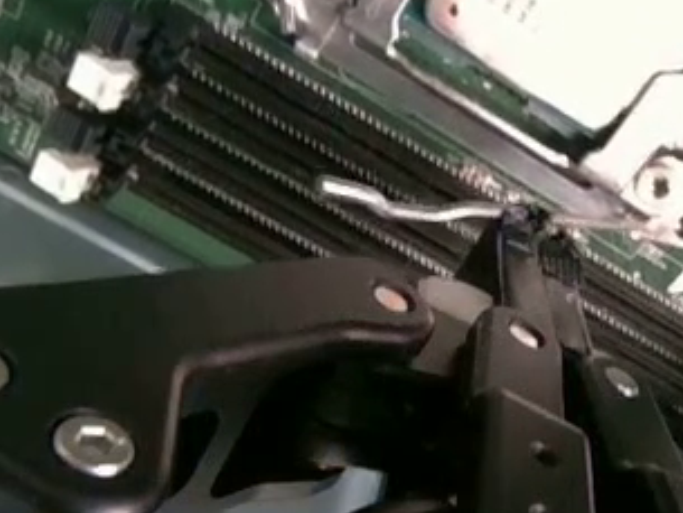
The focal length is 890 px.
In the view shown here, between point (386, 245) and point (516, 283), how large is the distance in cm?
4.8

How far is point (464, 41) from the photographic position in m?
0.152

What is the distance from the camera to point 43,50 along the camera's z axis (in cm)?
17.6

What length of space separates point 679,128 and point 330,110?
6.4 centimetres

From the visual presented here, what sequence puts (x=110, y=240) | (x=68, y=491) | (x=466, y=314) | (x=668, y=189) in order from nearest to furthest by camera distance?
1. (x=68, y=491)
2. (x=466, y=314)
3. (x=668, y=189)
4. (x=110, y=240)

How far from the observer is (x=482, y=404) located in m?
0.097

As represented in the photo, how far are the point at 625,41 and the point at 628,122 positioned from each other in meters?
0.014

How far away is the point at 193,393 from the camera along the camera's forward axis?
0.292ft

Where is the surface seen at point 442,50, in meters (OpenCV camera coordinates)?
(0.018, -0.036, 0.158)

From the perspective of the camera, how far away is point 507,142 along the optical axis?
0.165 meters

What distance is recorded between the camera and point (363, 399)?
0.109 meters

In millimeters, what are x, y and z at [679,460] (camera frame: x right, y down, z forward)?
(43, 26, 107)

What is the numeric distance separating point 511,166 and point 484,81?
0.058ft

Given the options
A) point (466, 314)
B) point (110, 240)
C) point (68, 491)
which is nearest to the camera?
point (68, 491)

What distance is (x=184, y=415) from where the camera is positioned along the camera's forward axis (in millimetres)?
90

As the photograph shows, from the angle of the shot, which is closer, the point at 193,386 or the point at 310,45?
the point at 193,386

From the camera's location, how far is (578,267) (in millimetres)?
150

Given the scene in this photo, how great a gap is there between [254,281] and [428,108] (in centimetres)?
7.1

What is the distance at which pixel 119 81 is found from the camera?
157 millimetres

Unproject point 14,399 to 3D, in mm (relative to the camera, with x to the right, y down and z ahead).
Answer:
(-27, 12, 76)

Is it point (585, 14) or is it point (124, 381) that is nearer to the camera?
point (124, 381)
